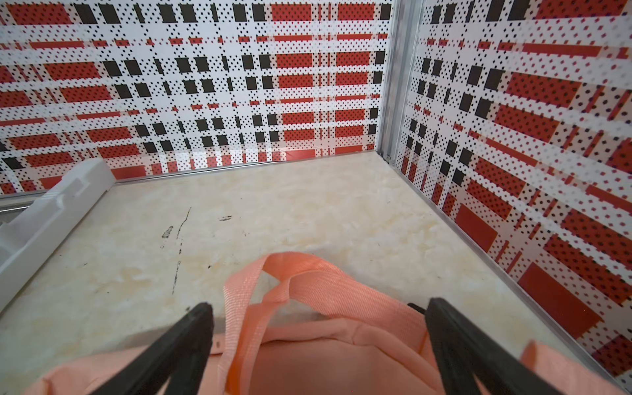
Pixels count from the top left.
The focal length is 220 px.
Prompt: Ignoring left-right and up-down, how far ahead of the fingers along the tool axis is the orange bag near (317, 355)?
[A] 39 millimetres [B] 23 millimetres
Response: [A]

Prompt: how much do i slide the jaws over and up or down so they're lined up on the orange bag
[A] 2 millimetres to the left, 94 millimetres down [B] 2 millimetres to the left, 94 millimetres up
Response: [A]

